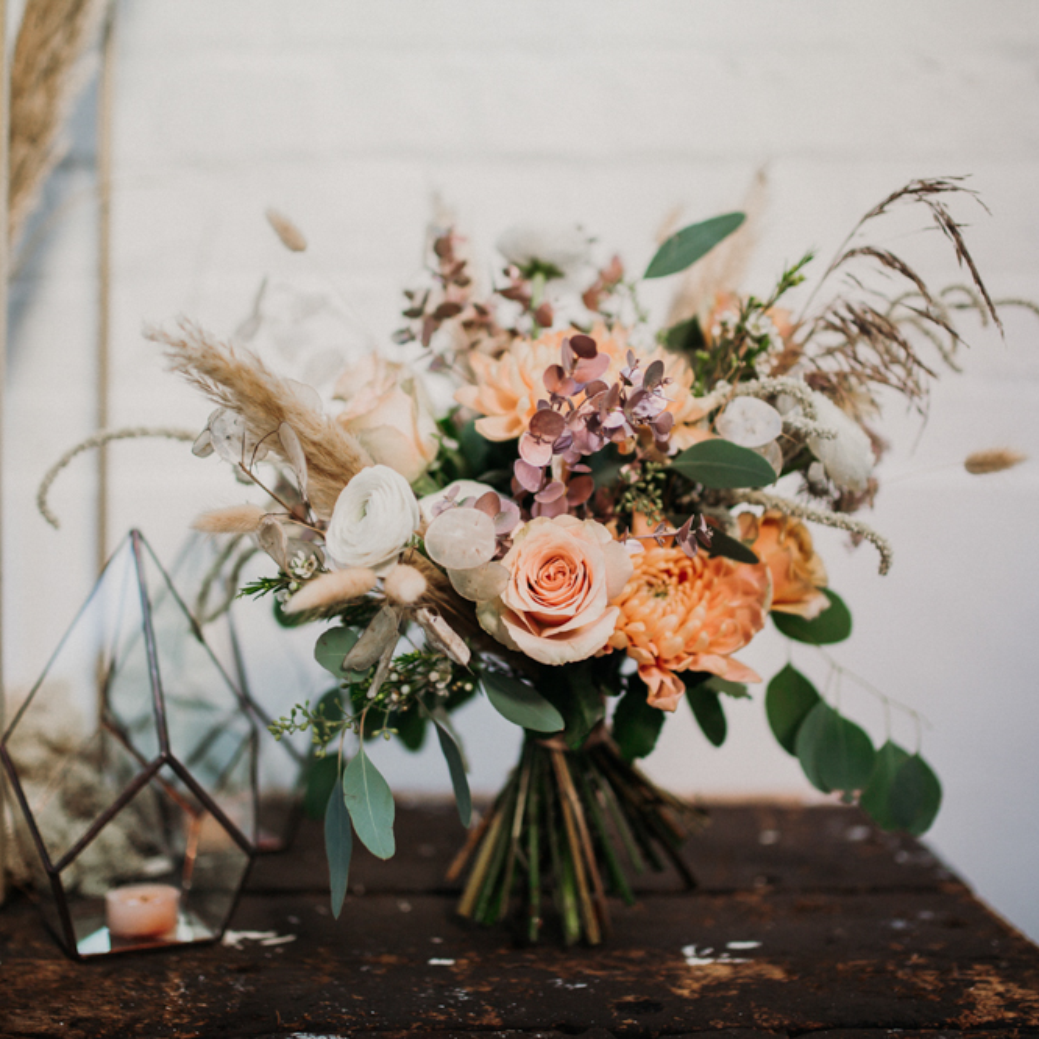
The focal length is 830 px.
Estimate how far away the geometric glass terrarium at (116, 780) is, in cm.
72.0
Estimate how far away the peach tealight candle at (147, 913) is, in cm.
67.1
